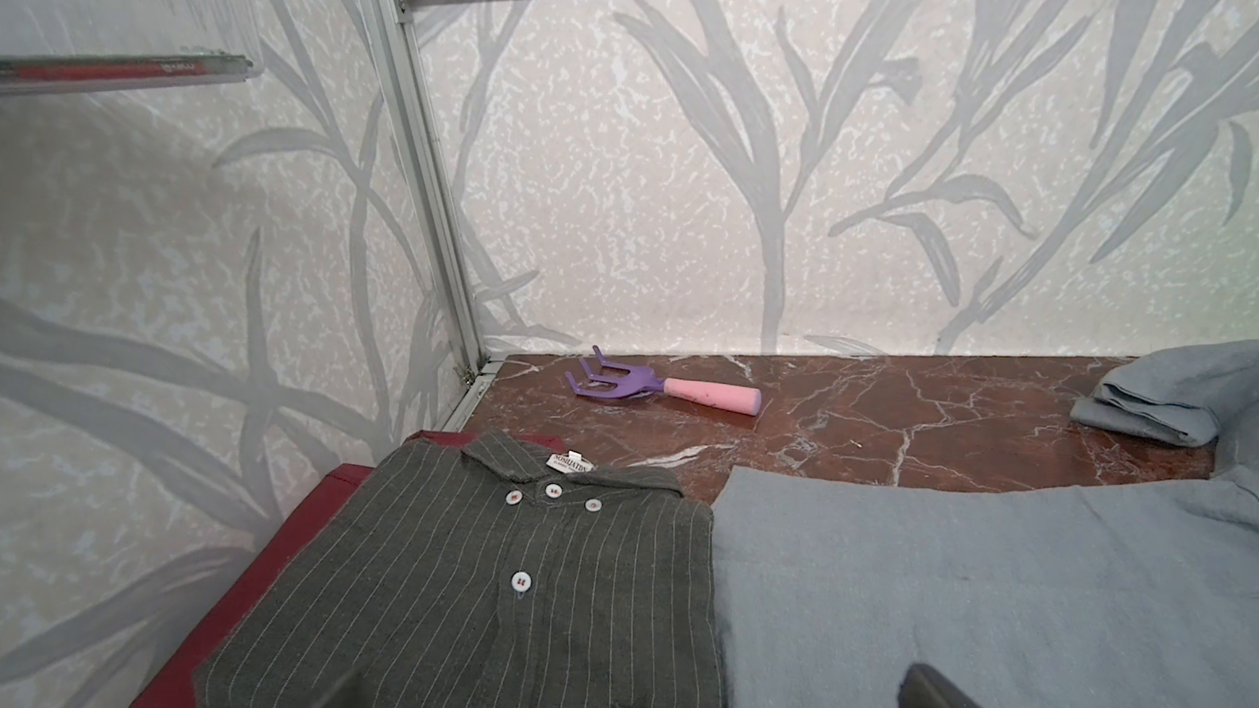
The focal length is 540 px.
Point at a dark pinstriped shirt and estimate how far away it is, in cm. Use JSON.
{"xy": [501, 671], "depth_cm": 27.5}
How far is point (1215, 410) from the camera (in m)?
0.467
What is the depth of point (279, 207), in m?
0.431
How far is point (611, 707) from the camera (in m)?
0.267
